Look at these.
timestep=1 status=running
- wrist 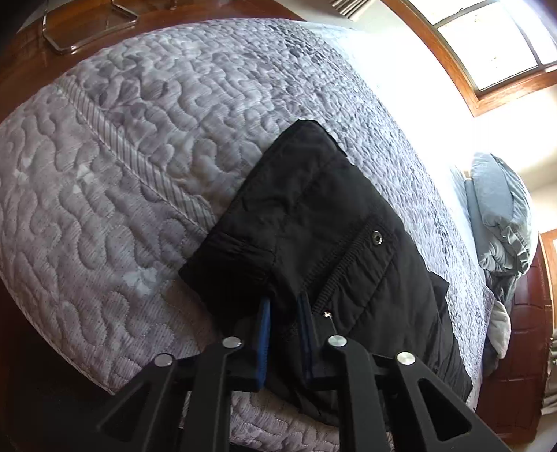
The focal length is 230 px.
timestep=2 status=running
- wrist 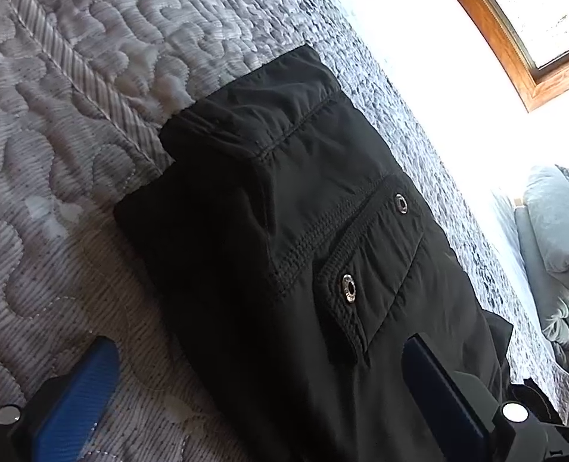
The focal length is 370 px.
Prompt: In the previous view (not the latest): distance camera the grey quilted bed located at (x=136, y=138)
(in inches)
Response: 5.6

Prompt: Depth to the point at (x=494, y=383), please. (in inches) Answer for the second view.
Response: 9.8

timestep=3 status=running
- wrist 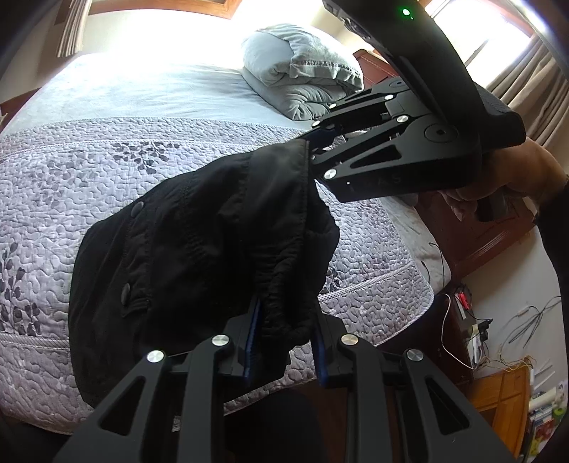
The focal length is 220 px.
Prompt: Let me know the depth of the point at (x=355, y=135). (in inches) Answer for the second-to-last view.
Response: 7.8

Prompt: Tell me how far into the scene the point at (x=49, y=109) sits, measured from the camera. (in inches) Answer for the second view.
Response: 4.9

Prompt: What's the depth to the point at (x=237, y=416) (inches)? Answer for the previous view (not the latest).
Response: 4.8

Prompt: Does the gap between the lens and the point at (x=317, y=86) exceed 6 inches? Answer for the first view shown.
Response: Yes

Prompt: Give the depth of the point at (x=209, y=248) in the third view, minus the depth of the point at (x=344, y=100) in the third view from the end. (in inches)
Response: -9.6

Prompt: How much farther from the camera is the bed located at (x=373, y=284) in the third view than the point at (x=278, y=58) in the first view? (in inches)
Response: 10.4

